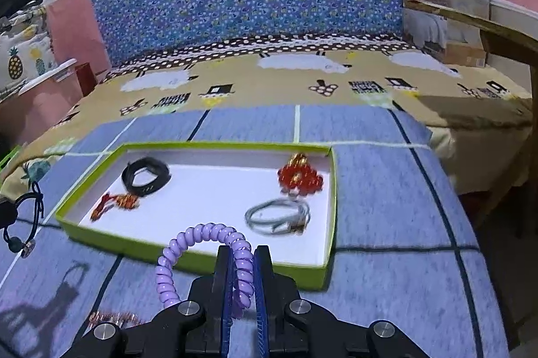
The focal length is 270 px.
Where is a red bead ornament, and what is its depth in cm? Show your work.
Position in the image: (297, 175)
Edges: (286, 164), (310, 194)
Apparent size = sqrt((310 - 286)^2 + (194 - 164)^2) = 38 px
True size: about 3.9 cm
Distance = focal length * true size / apparent size = 270 * 3.9 / 38 = 27.7 cm
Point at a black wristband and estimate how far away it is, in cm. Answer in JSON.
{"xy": [150, 163], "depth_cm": 33.2}
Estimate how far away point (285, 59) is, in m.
0.964
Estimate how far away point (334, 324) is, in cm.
6.6
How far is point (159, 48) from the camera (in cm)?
133.1
